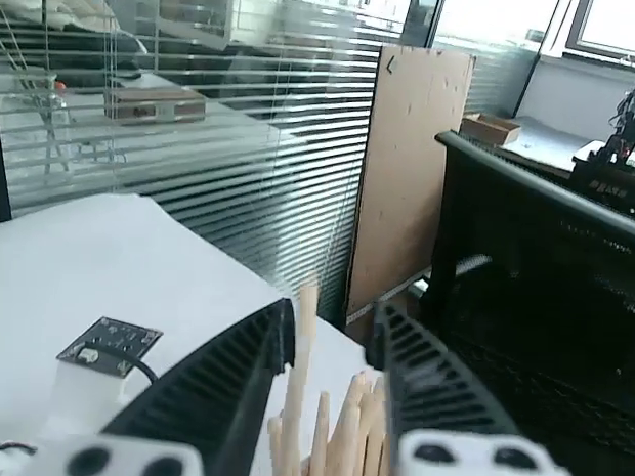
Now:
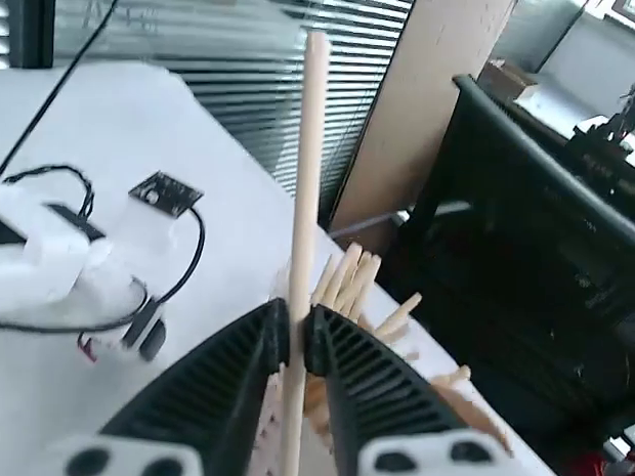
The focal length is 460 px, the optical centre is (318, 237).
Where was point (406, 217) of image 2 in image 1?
[424, 286]
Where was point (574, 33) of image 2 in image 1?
[538, 75]
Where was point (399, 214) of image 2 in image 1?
[417, 284]
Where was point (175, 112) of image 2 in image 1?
[149, 234]
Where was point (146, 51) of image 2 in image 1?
[114, 182]
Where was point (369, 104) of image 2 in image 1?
[357, 182]
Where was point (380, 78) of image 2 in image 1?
[361, 155]
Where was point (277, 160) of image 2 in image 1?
[275, 256]
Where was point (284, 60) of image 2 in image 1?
[262, 160]
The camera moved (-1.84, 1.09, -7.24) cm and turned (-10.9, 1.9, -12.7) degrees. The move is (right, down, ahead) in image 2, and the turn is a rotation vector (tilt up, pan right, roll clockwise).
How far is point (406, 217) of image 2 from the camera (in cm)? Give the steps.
Same point in image 1: (424, 286)
Lens distortion: small
Without the rotation = (424, 286) rotated by (10.9, -1.9, 12.7) degrees = (404, 219)
Disparity in x = 404 - 406 = -2 px, too small to triangulate
Depth: about 84.9 cm
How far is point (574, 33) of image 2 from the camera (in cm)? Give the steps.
Same point in image 1: (538, 75)
Lens distortion: small
Without the rotation = (538, 75) rotated by (10.9, -1.9, 12.7) degrees = (578, 29)
Disparity in x = 578 - 574 = 4 px, too small to triangulate
Depth: about 182.5 cm
